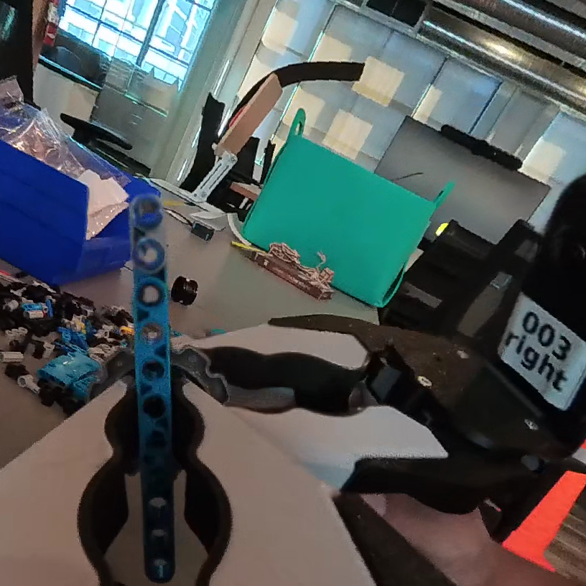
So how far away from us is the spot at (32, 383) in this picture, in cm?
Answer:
Depth: 34.9cm.
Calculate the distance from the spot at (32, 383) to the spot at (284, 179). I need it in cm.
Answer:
Roughly 123.0cm.
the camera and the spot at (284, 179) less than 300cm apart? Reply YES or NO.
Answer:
YES
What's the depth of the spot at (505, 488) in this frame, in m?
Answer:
Roughly 0.207m from the viewpoint.
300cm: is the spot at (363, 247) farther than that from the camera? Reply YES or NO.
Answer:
NO
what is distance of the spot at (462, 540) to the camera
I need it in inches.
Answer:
Roughly 10.4in from the viewpoint.
